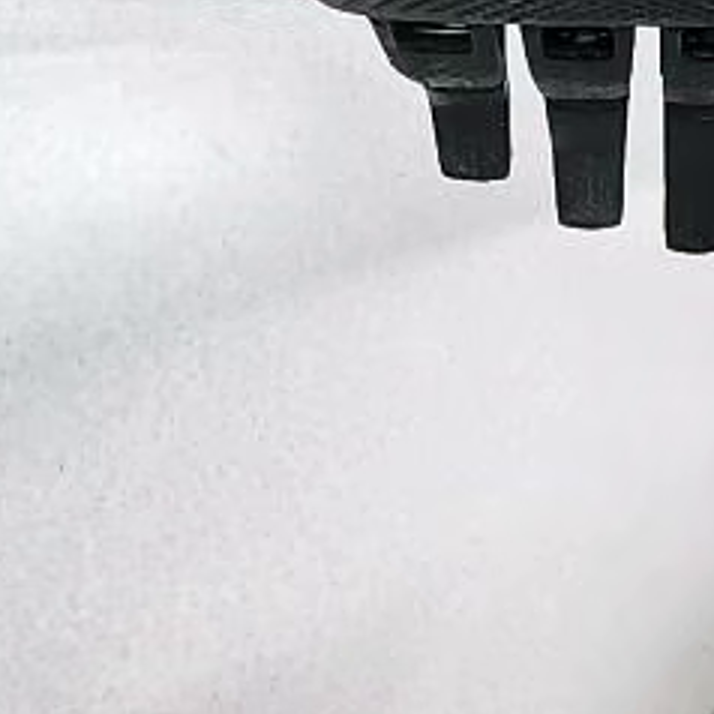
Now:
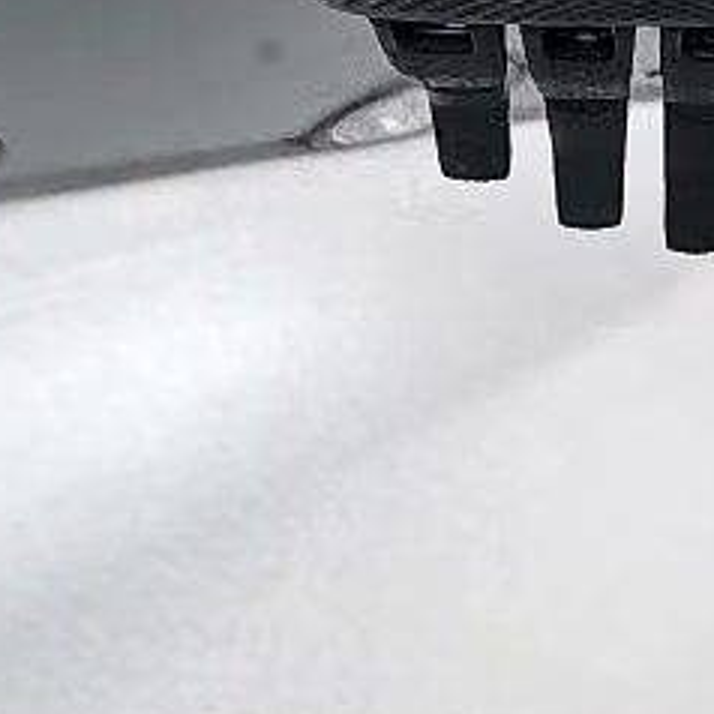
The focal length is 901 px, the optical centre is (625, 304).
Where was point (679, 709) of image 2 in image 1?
[517, 597]
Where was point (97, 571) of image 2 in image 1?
out of view
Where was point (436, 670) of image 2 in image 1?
[276, 527]
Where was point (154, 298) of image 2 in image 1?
[27, 108]
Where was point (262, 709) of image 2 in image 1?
[85, 539]
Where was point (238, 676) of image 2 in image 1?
[64, 504]
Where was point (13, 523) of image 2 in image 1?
out of view
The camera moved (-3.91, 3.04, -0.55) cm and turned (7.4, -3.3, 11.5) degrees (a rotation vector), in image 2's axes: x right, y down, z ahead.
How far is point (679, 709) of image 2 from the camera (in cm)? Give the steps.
Match in image 1: (517, 597)
Lens distortion: small
With the camera's turn undone = (517, 597) rotated by (-7.4, 3.3, -11.5) degrees = (640, 742)
Disparity in x = 640 - 679 = -39 px
Pixels from centre = 640 - 625 = 15 px
Depth = (focal length * move right - pixels from centre * move ahead) / disparity = (901 * (-3.91) - 15 * (-0.55)) / (-39) = (-3522.91 - (-8.25)) / (-39) = -3514.66 / (-39) = 90.1 cm
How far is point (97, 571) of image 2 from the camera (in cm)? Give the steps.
Match in image 1: out of view, so can't triangulate
Depth by eye: about 53.3 cm
